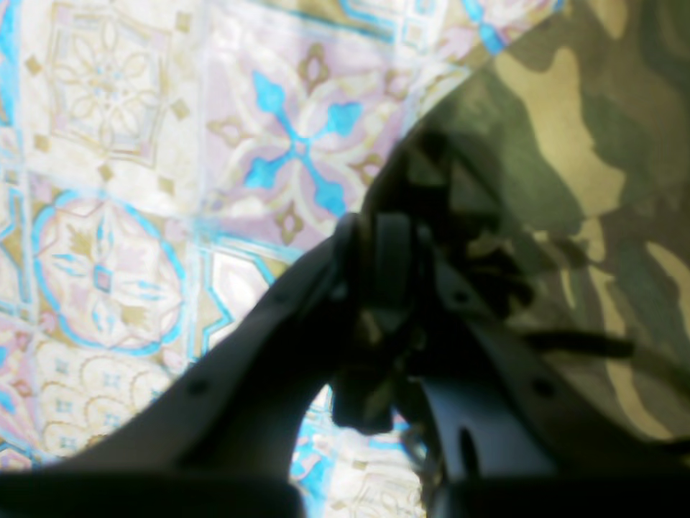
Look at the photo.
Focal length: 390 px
Q1. Find the distance between the spot at column 333, row 498 and the camera.
[A] 15.1 inches [B] 4.8 inches [C] 26.7 inches [D] 8.5 inches
A1. [D]

Q2. The spot at column 178, row 127 further away than the spot at column 317, row 430?
[A] No [B] Yes
A2. [A]

Q3. How far into the scene is the spot at column 205, row 152, counting from the camera?
[A] 7.0 inches [B] 4.6 inches
A3. [A]

Q4. How much further from the camera does the spot at column 87, row 78 appear to be than the spot at column 650, row 206?
[A] 2.1 inches [B] 1.2 inches
A4. [A]

